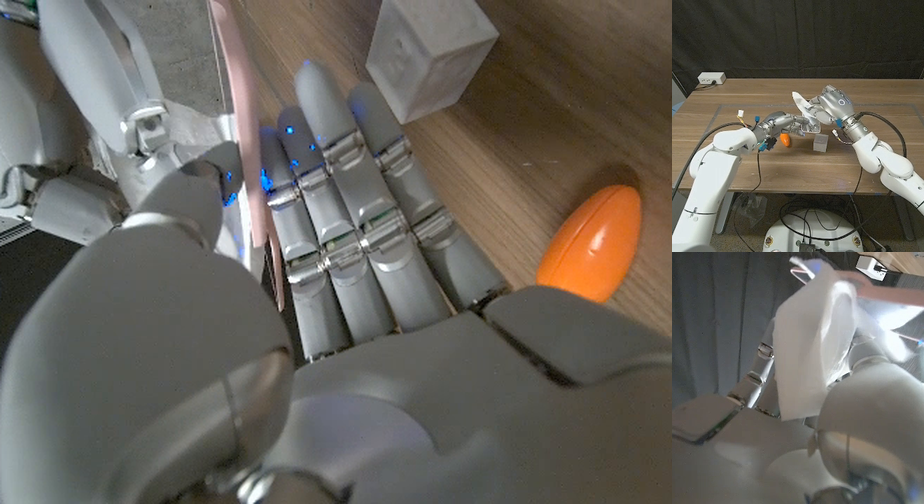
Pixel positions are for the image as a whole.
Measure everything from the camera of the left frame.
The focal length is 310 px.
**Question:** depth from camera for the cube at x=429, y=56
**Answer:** Close to 18.7 centimetres.

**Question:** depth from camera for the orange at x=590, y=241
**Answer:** Close to 16.6 centimetres.

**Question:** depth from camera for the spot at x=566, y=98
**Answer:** Close to 17.9 centimetres.

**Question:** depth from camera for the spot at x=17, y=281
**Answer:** Close to 74.0 centimetres.

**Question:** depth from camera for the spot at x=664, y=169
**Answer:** Close to 15.3 centimetres.

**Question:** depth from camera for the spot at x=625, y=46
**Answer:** Close to 15.0 centimetres.

